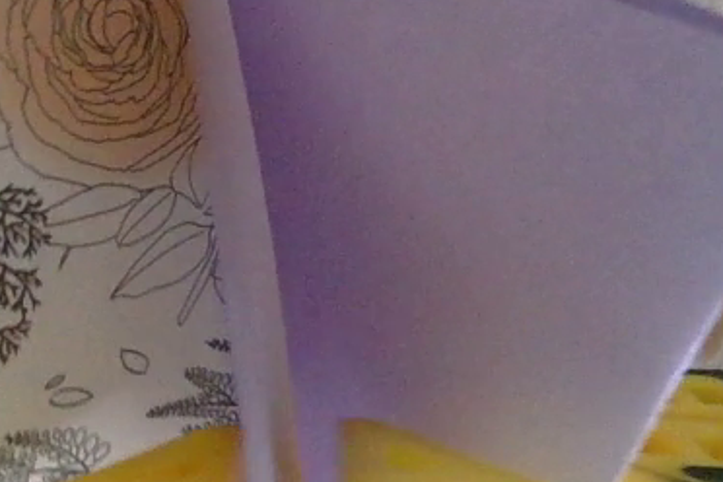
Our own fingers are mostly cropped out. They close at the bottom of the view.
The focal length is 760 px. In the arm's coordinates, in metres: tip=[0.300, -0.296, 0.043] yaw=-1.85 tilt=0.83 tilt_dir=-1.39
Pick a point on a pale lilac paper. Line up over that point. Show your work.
Pale lilac paper: pixel (432, 205)
Spot straight below the gripper: (167, 400)
Gap right in the picture ~ 0.021 m
Gap up in the picture ~ 0.030 m
Picture right, in the arm's axes = (cos(yaw), sin(yaw)) = (cos(-1.85), sin(-1.85)) = (-0.276, -0.961)
Picture up, in the arm's axes = (-sin(yaw), cos(yaw)) = (0.961, -0.276)
Move = gap right * picture right + gap up * picture up = 0.021 * (-0.276, -0.961) + 0.030 * (0.961, -0.276) = (0.023, -0.028) m
New position = tip + move = (0.300, -0.296) + (0.023, -0.028) = (0.323, -0.324) m
Length of the move = sqrt(0.023**2 + (-0.028)**2) = 0.036 m
Lined up already (within 0.02 m)? 0.036 >= 0.02, so no
